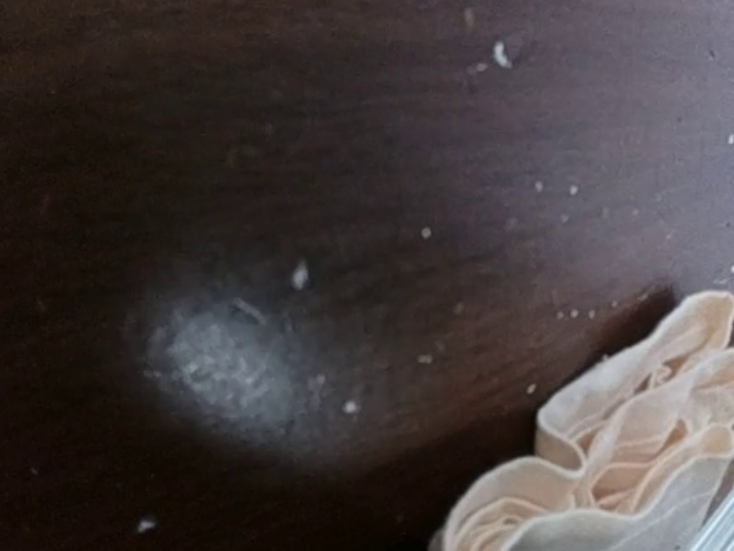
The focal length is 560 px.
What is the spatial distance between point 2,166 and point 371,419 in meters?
0.055

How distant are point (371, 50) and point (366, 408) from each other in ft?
0.149

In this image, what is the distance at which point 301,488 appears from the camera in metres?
0.071

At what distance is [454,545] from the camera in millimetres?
85

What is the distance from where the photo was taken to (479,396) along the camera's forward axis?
0.088 metres

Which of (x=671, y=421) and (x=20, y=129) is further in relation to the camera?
(x=671, y=421)

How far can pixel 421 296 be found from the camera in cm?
7.5

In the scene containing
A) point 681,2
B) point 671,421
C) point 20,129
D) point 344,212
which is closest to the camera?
point 20,129

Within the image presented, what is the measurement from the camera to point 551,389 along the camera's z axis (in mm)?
100

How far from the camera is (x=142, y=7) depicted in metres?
0.046

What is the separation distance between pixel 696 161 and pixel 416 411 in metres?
0.089

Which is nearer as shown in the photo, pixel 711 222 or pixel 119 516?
pixel 119 516

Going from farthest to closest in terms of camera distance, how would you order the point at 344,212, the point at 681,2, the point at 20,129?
the point at 681,2 → the point at 344,212 → the point at 20,129

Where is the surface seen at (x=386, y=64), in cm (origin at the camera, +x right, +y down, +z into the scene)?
(0.2, -2.4, 6.2)

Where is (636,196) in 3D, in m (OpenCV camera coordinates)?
(0.052, -0.016, 0.100)

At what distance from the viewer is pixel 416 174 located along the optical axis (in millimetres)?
69

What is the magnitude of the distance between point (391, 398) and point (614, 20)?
0.072 metres

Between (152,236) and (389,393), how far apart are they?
0.128ft

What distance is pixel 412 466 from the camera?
0.272ft

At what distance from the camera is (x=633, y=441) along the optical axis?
114 mm

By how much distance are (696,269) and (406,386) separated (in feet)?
0.312

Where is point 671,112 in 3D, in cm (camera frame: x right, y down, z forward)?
(6.2, -3.4, 10.0)

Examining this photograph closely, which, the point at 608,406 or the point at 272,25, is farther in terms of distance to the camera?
the point at 608,406
